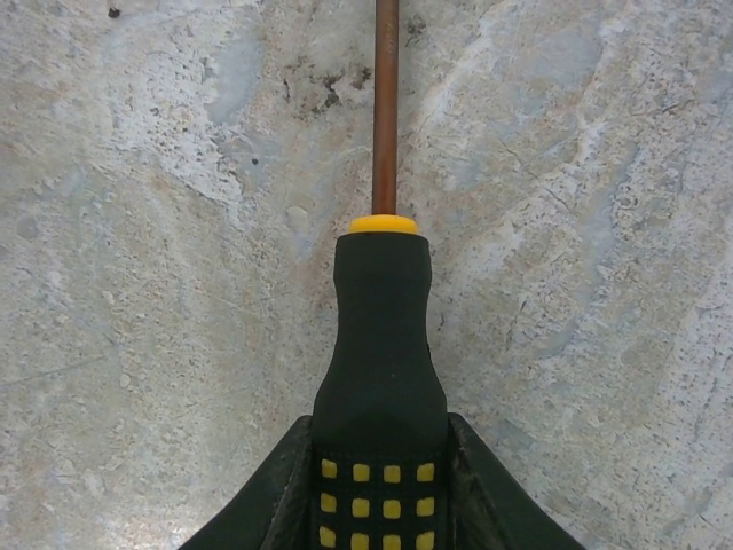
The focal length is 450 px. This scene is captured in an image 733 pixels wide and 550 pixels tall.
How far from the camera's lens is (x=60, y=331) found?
0.337ft

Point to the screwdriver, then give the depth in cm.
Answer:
(381, 321), 8.0 cm

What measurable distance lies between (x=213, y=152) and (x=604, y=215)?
0.087 metres

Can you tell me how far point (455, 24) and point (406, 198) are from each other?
0.040 m

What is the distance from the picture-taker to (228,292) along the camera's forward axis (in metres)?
0.100

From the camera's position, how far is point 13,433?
4.08 inches

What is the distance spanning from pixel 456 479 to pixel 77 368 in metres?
0.088

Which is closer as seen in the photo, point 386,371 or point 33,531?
point 386,371

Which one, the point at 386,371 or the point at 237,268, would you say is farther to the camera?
the point at 237,268

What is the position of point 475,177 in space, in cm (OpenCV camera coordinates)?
(2.3, -2.1, 9.7)

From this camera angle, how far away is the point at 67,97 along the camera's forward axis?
0.337 feet

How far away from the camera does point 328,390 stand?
80 mm

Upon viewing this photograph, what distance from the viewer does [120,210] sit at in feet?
0.334

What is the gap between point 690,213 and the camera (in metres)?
0.094

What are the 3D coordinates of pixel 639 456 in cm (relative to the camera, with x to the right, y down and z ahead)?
(5.7, 3.9, 9.5)

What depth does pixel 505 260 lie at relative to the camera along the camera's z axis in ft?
0.317
